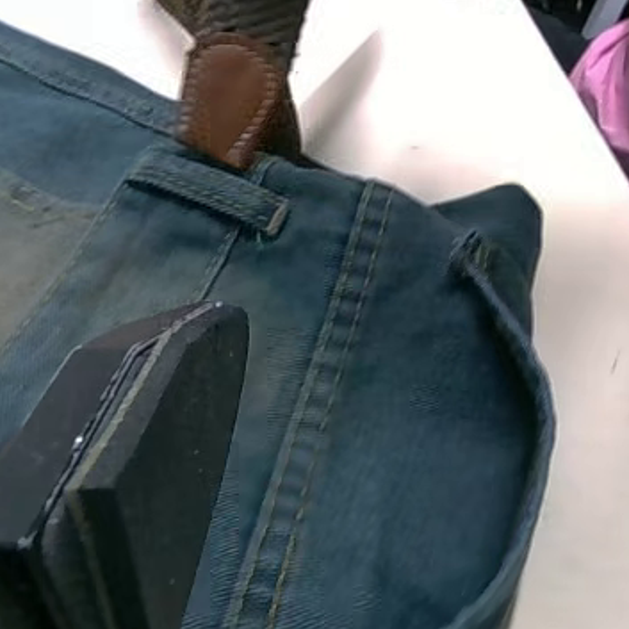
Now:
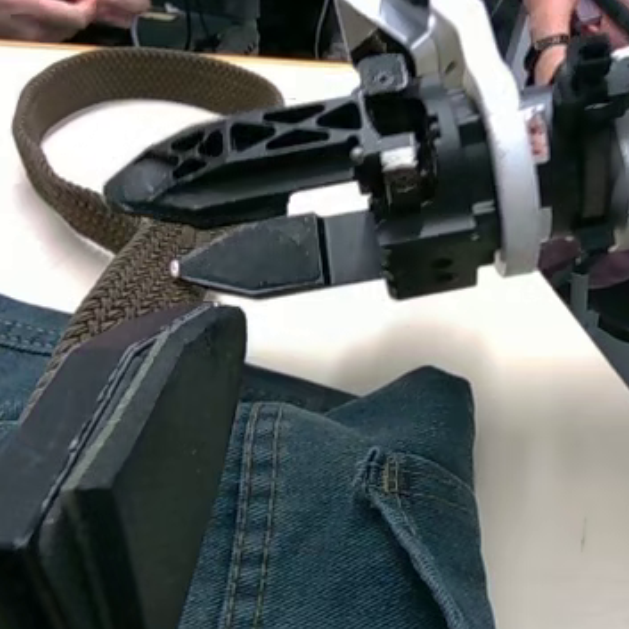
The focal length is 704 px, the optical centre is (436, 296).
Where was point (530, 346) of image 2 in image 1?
[593, 204]
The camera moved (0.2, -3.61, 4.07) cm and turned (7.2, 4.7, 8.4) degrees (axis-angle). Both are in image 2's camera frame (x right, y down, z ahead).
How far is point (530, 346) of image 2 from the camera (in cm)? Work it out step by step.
Match in image 1: (593, 204)
Lens distortion: small
With the camera's turn undone = (593, 204) rotated by (-7.2, -4.7, -8.4) degrees = (524, 276)
Shift in y = 276 - 346 = -70 px
Pixels from centre = 276 - 296 = -20 px
Depth = (focal length * move down - pixels from centre * move ahead) / shift = (704 * (-3.61) - (-20) * 4.07) / (-70) = (-2541.44 - (-81.4)) / (-70) = -2460.04 / (-70) = 35.1 cm
